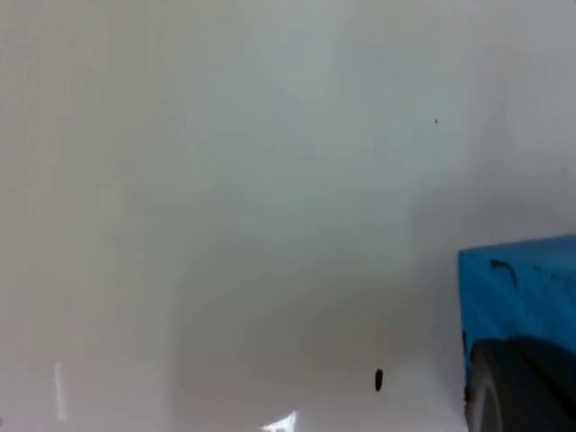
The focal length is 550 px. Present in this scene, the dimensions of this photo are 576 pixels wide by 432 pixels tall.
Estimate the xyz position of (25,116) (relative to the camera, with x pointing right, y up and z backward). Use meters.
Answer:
(-0.056, 0.023, -0.118)

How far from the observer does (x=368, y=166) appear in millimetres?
144

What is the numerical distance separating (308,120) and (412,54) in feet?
0.115

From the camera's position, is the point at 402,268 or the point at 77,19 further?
the point at 402,268

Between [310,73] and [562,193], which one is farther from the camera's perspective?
[562,193]

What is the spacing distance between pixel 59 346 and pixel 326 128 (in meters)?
0.080

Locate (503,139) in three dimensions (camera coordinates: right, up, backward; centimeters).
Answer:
(6.0, 2.5, -15.7)

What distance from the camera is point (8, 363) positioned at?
0.387ft

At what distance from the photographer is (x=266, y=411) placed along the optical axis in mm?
136

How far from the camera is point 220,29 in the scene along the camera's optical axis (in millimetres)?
131

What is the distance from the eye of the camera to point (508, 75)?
157 mm

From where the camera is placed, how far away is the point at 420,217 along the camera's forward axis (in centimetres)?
14.9

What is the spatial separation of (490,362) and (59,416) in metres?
0.091

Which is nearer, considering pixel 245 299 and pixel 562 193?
pixel 245 299

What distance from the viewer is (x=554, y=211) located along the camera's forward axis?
0.162 metres

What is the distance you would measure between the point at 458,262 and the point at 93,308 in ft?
0.307

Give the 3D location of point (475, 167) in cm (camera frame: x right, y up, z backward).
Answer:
(5.1, 1.6, -15.4)

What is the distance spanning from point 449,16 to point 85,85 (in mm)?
96

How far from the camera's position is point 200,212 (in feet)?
0.427

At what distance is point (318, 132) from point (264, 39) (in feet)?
0.085

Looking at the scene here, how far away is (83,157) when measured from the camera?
0.122m
